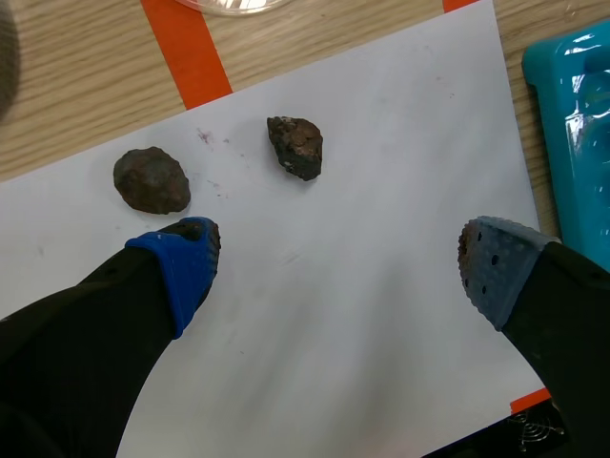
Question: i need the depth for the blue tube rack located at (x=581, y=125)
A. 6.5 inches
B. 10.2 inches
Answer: A

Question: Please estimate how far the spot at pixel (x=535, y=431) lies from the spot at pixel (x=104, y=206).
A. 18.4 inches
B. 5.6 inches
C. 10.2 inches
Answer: C

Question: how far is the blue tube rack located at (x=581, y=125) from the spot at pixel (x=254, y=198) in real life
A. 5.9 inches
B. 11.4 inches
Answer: A

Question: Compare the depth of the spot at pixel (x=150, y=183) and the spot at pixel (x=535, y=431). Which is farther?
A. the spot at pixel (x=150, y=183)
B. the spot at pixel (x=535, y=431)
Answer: B

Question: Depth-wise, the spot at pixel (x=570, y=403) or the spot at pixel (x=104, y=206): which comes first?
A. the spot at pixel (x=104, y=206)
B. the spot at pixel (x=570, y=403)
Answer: B

